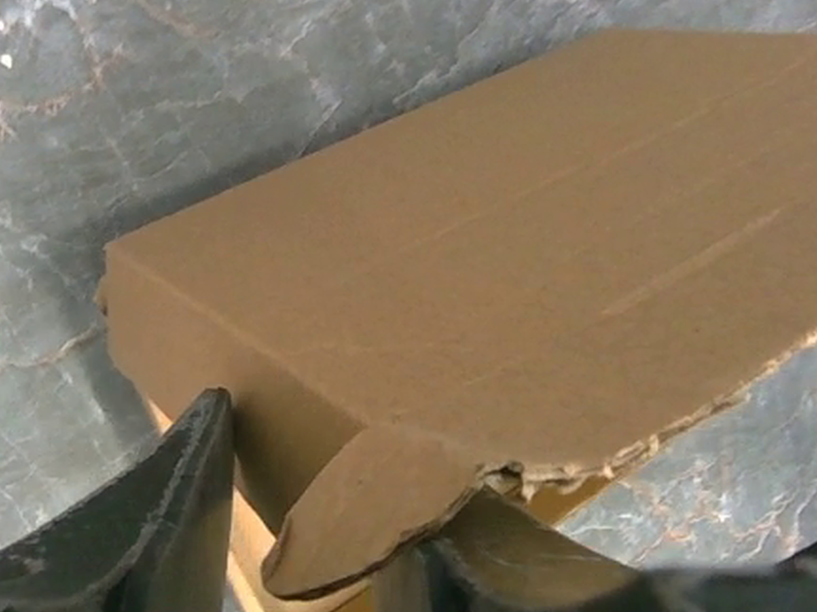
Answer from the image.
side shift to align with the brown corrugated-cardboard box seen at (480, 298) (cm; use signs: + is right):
+3.1
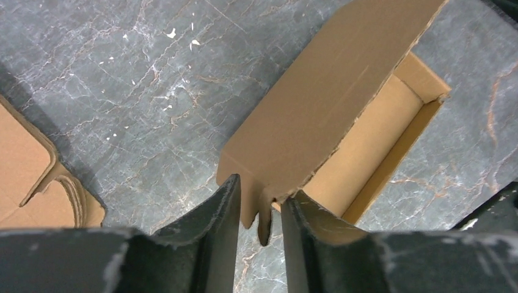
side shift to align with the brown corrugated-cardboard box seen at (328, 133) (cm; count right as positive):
+3.2
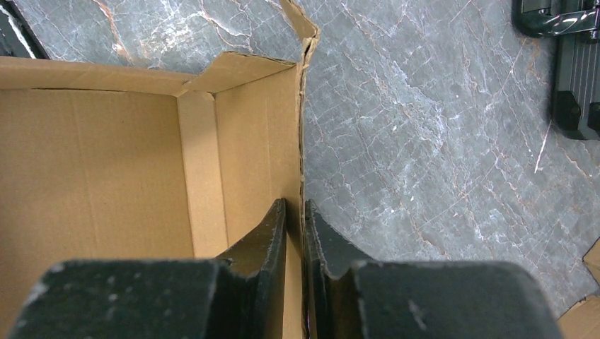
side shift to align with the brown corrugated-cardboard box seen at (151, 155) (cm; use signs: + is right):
-10.2
